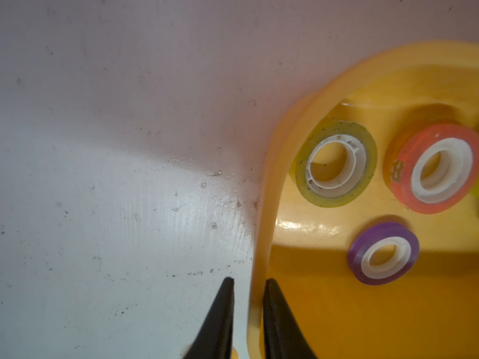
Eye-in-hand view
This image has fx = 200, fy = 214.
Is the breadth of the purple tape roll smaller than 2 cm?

No.

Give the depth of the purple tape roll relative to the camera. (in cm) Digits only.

15.2

